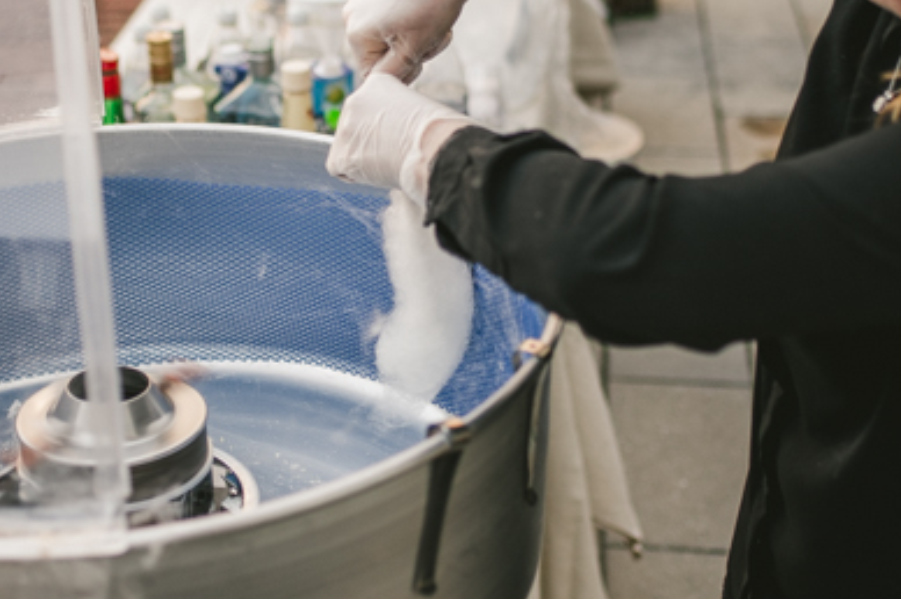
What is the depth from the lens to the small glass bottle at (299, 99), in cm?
253.7
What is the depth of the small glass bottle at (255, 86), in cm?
266.6
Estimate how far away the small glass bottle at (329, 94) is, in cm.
254.7
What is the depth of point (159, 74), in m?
2.611
